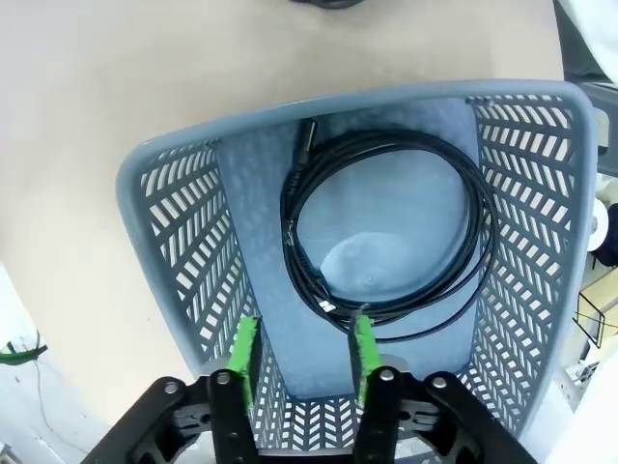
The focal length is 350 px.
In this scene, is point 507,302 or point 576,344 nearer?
point 507,302

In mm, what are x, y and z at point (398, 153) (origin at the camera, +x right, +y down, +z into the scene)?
(66, -64, 246)

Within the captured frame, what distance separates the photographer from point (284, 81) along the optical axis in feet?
0.749

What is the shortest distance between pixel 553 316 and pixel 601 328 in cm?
145.9

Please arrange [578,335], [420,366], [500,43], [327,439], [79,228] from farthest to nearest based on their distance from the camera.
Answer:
[578,335]
[420,366]
[327,439]
[79,228]
[500,43]

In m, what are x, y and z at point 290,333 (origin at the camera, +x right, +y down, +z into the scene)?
(-0.018, 0.086, 0.314)

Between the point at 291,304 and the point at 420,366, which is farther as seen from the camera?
the point at 420,366

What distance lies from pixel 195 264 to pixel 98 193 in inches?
5.74

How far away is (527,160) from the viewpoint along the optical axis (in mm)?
180

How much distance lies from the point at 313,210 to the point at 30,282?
325 mm

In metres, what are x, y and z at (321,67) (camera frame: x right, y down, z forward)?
(0.008, -0.122, 0.224)

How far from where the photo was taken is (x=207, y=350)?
0.607 feet

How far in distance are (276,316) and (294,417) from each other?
0.386 ft

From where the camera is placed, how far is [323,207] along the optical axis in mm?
264

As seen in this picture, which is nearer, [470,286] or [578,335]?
[470,286]

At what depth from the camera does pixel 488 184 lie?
0.240 meters

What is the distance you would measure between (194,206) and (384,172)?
5.46 inches

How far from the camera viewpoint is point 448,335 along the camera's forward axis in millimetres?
318

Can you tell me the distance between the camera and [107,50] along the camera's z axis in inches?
8.31

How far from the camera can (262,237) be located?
27.2 centimetres

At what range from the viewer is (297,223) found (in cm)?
26.9

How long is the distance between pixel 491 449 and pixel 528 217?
0.172 metres

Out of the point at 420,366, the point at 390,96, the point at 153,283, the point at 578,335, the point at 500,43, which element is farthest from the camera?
the point at 578,335
